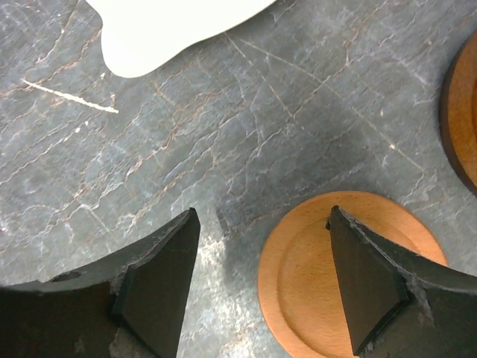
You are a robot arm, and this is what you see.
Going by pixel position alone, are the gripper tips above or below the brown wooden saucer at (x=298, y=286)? above
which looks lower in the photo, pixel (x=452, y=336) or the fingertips pixel (x=452, y=336)
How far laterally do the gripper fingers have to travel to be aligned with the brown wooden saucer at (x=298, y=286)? right by 0.017m
